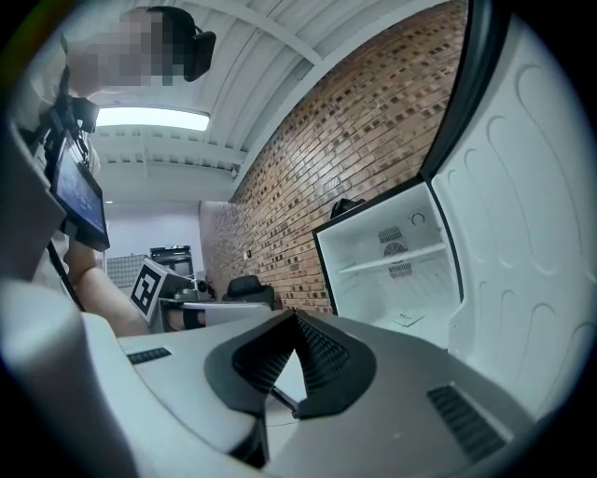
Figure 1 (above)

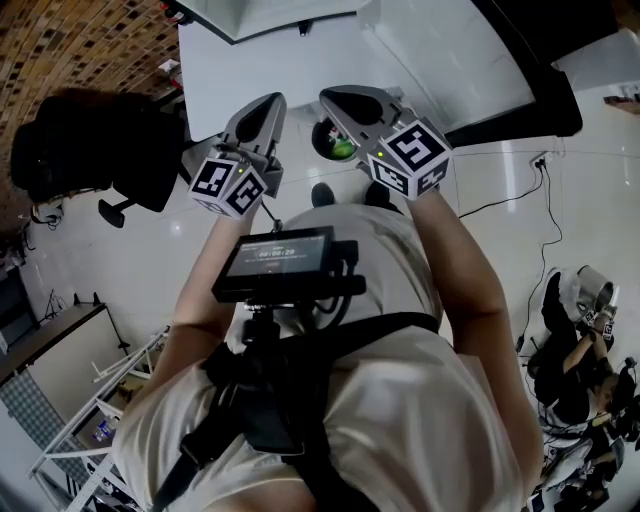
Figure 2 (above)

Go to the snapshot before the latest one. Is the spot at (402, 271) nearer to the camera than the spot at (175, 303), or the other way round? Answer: spot at (175, 303)
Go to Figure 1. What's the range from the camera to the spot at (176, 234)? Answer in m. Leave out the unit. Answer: 4.75
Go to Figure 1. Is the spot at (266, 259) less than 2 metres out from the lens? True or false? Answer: True
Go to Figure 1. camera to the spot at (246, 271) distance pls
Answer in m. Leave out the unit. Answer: 1.87
